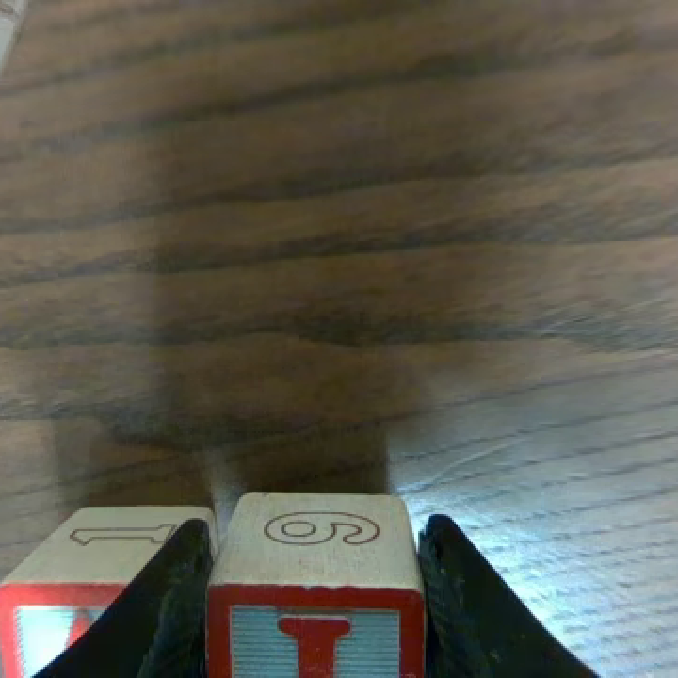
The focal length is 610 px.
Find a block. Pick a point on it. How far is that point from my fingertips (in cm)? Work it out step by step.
Where the fingertips would meet: at (297, 556), depth ≈ 9.5 cm
Block: at (313, 586), depth ≈ 7.8 cm
Ahead = object depth - fingertip depth = 7.8 - 9.5 = -1.7 cm
Right of the fingertips ≈ 0.2 cm
Down from the fingertips ≈ -0.2 cm
Straight-line distance = sqrt(ahead^2 + right^2 + down^2) = sqrt((-1.7)^2 + 0.2^2 + (-0.2)^2) = 1.7 cm
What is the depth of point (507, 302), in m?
0.113
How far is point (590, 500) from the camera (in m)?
0.117
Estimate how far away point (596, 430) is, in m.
0.115
